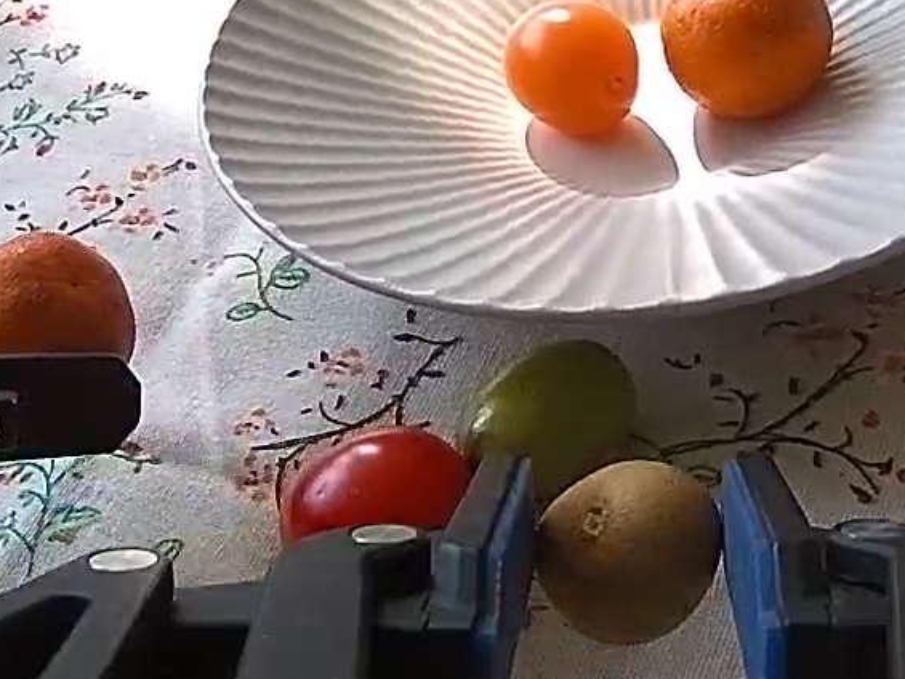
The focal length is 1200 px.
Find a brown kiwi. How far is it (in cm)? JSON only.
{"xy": [630, 551], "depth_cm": 12.8}
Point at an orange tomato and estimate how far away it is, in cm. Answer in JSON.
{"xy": [569, 71], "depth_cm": 27.9}
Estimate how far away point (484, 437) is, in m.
0.207
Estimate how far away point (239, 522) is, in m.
0.221
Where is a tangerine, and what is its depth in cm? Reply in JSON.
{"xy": [747, 28], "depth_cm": 26.7}
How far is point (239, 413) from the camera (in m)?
0.244
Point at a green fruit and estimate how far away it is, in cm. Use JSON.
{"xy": [556, 401], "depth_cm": 20.9}
